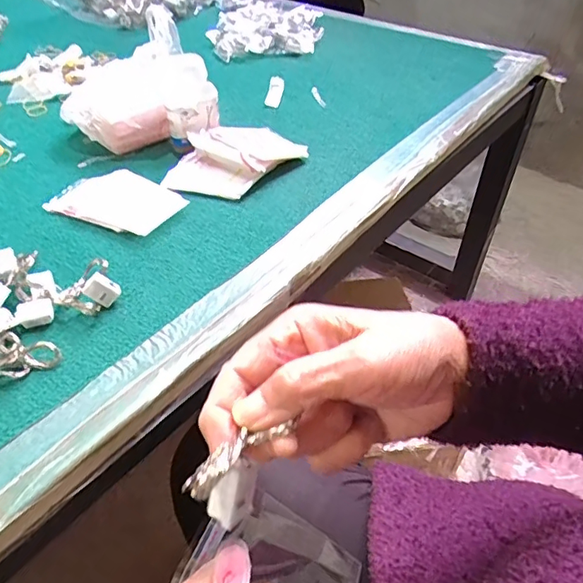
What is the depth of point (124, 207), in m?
0.556
